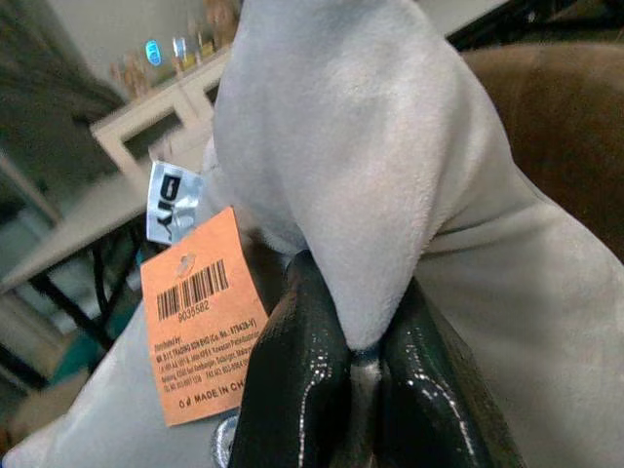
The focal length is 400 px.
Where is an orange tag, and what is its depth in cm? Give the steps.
Location: (200, 327)
Edges: (184, 239), (227, 410)
Size in the image = sqrt((227 - 184)^2 + (410 - 239)^2) = 176 px
Real size ≈ 5.0 cm
Depth = focal length * real size / size in the image = 400 * 5.0 / 176 = 11.4 cm
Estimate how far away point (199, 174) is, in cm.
13.3
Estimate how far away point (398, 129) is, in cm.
7.3
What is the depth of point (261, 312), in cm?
9.9
